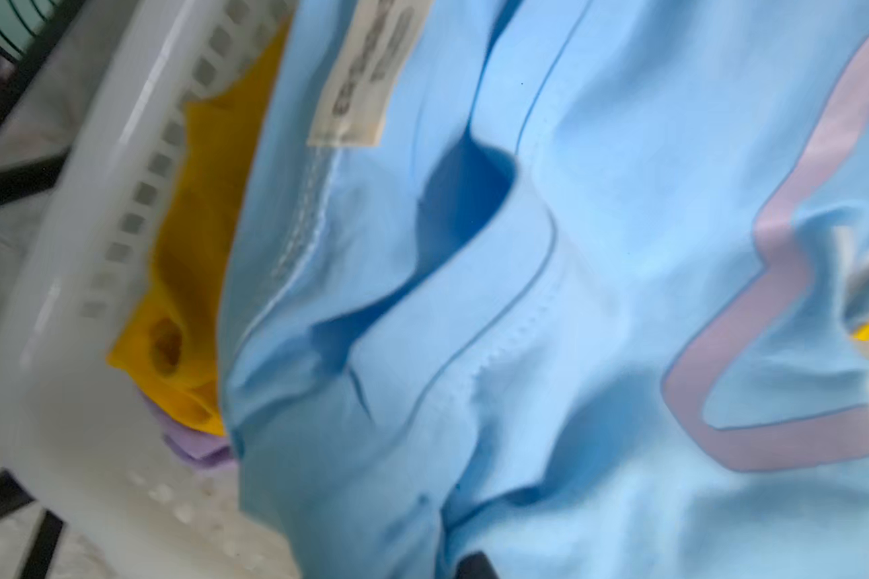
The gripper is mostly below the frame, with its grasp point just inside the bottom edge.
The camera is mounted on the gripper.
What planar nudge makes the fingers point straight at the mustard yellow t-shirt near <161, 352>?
The offset is 3.3 in left and 0.2 in up.
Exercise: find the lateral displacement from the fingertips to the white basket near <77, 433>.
Probably 4.3 in left.
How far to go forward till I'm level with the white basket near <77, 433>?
2.3 in in the pointing direction.
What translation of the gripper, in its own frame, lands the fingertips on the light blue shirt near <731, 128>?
In the end effector's own frame, reaching the light blue shirt near <731, 128> takes a move of 3.7 in right, 2.9 in up and 2.9 in forward.
